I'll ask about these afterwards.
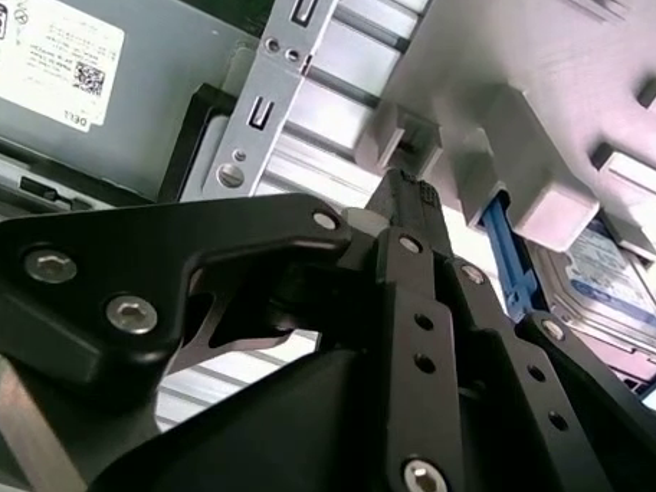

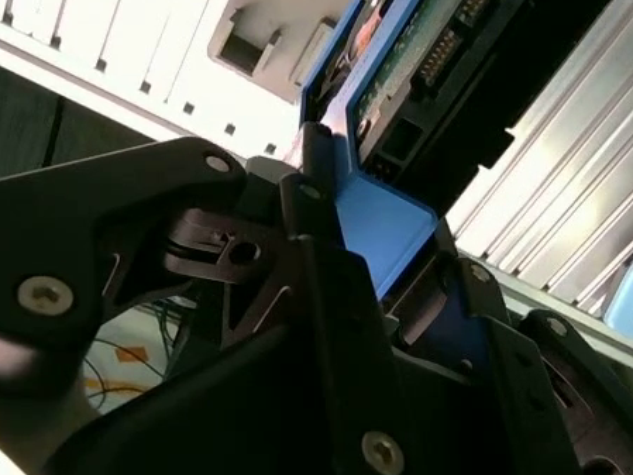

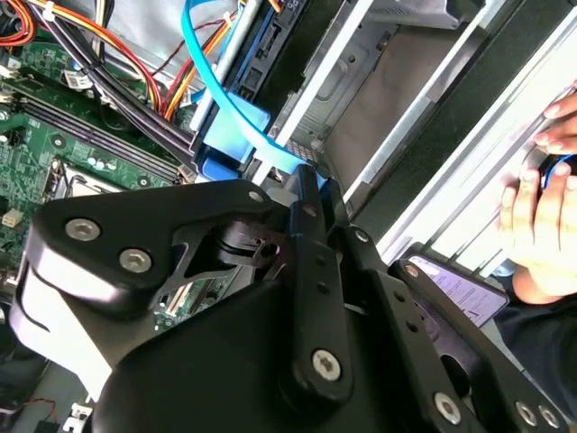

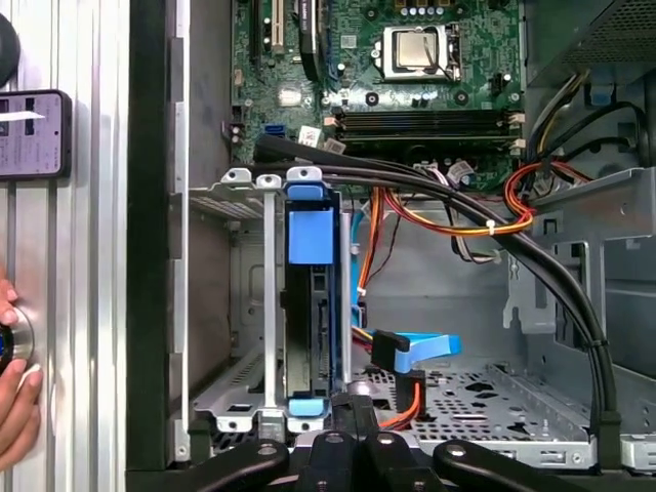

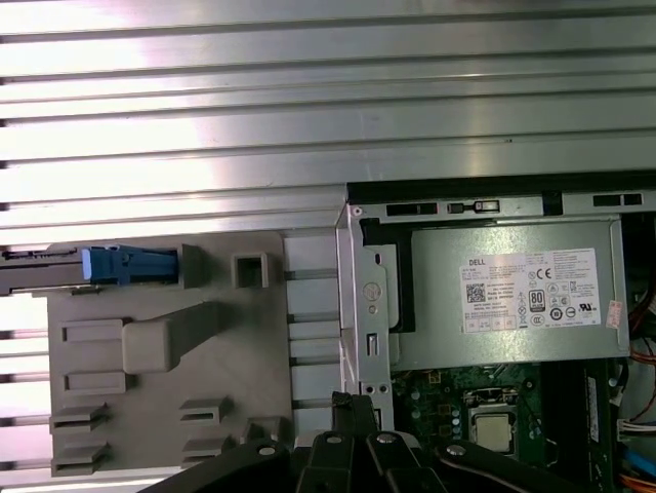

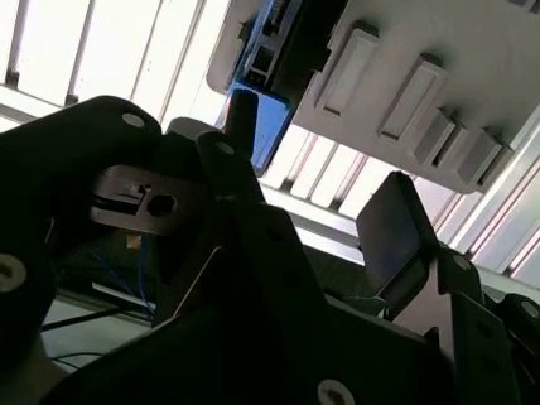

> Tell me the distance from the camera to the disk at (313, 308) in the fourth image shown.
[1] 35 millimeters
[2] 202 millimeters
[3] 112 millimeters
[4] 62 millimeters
2
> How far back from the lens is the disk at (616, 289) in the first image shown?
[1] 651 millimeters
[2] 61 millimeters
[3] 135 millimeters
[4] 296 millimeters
4
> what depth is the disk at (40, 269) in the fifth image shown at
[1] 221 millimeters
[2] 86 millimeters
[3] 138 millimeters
1
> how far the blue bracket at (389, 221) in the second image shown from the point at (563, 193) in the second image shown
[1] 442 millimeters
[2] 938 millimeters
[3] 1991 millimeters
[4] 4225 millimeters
1
